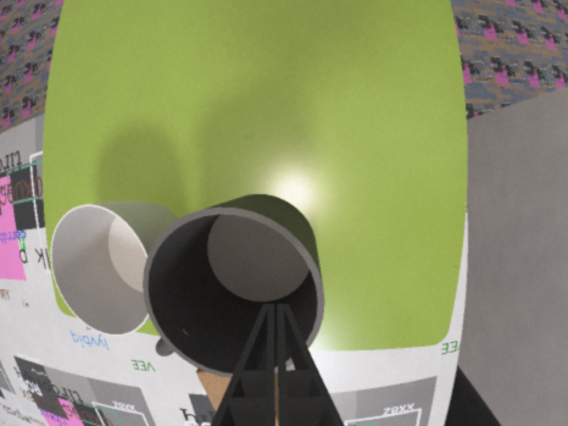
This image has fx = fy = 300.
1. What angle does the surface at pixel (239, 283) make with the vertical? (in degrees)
approximately 90°
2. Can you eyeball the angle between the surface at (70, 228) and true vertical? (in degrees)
approximately 1°
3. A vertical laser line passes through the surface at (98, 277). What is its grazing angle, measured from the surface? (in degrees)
approximately 4°
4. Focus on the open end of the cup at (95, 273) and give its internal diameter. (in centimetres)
approximately 8.5 cm
